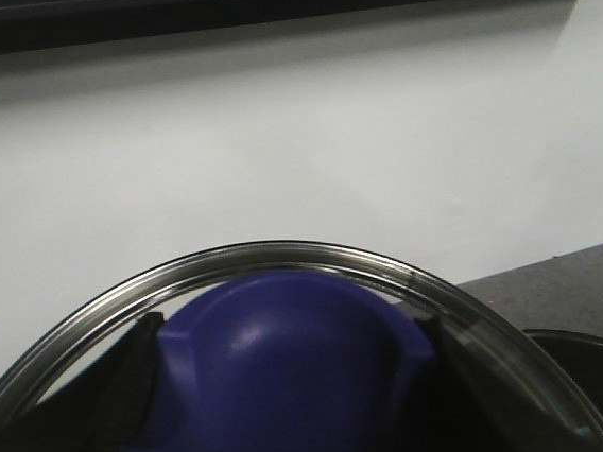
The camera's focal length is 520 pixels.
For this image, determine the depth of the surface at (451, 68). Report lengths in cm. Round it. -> 42 centimeters
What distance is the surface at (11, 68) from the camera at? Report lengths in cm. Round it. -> 30 centimeters
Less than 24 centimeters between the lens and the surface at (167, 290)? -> yes
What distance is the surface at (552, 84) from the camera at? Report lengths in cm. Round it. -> 46 centimeters
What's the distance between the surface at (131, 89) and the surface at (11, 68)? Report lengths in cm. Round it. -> 7 centimeters
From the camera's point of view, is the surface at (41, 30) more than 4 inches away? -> yes
